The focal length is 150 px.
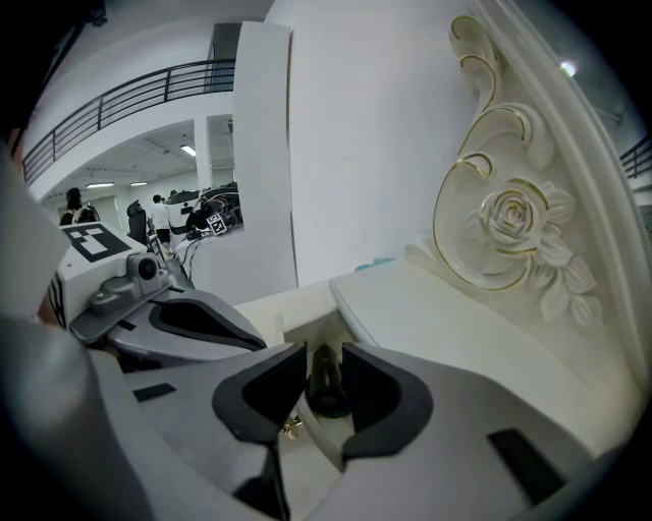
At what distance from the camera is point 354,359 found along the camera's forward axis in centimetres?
8.2

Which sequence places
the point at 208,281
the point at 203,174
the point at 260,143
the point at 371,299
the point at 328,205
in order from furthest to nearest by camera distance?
the point at 203,174
the point at 208,281
the point at 260,143
the point at 328,205
the point at 371,299

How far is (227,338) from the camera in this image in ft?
0.277

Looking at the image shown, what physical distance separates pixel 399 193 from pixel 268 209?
0.652m

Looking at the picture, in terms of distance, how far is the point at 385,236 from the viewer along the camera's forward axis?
0.280m

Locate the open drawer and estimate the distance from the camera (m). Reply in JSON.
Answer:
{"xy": [297, 328], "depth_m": 0.140}

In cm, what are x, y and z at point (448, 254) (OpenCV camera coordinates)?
(13.9, -1.3, 14.8)

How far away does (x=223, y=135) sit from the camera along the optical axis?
2333mm

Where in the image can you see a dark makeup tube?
[327,386]

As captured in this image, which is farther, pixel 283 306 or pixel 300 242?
pixel 300 242

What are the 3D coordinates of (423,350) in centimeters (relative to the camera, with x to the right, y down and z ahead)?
(7.0, 6.1, 9.2)

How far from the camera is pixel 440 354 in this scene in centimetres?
8.7

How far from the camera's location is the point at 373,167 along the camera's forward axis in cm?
26.2

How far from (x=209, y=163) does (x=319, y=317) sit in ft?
9.988

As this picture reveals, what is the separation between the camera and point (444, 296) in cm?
14.3

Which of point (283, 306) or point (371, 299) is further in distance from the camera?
point (283, 306)

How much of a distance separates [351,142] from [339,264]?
321 millimetres

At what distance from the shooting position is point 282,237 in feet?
2.657

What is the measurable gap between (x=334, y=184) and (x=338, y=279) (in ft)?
1.041
